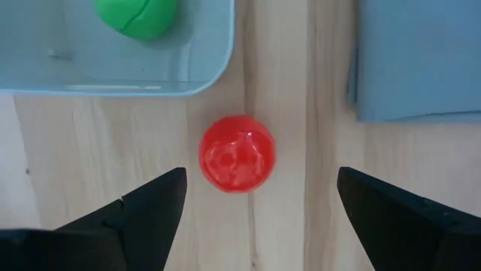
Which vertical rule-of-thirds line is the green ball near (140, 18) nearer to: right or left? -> left
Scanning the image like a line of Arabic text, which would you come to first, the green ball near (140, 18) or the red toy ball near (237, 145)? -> the red toy ball
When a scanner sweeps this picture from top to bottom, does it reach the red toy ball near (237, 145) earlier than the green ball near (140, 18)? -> no
